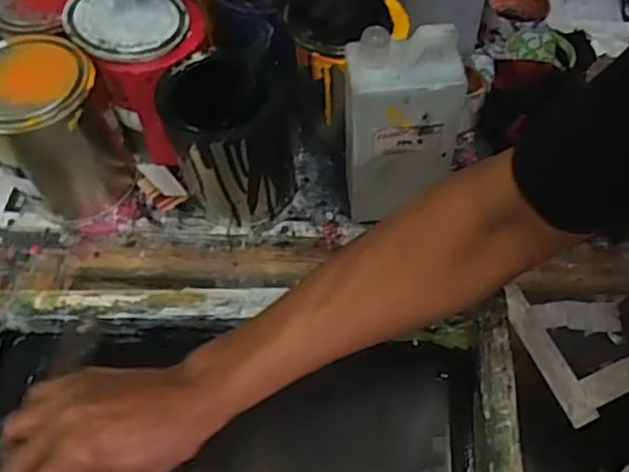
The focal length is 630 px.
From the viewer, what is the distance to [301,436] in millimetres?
526

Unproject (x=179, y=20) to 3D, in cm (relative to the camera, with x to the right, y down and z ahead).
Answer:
(-12.3, -20.0, 58.5)

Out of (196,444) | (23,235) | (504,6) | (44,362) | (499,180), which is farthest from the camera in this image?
(504,6)

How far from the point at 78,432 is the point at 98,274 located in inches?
9.79

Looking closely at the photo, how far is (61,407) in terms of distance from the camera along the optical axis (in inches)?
16.68

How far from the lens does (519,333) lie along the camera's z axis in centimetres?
57.4

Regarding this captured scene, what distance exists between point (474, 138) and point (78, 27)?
0.407 metres

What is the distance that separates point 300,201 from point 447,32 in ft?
0.826

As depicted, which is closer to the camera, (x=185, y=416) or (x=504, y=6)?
(x=185, y=416)

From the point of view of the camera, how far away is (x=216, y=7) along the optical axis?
0.627 m

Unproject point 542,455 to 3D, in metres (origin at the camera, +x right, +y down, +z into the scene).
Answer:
(0.193, 0.185, 0.524)

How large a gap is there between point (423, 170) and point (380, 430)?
0.228 metres

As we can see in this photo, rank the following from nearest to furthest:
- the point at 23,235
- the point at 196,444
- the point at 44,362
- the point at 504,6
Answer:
the point at 196,444 < the point at 44,362 < the point at 23,235 < the point at 504,6

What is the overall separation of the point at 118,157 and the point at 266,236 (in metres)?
0.168

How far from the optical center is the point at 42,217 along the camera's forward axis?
2.152 feet

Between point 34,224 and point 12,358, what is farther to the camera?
point 34,224

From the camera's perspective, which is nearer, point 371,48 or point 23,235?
point 371,48

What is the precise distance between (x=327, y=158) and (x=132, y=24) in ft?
0.745

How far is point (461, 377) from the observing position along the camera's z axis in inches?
20.14

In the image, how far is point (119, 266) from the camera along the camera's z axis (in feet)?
2.071

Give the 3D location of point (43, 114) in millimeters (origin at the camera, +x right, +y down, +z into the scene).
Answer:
(-219, -101, 542)

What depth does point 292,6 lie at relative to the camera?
574 millimetres

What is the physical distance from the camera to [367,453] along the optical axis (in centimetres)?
51.4
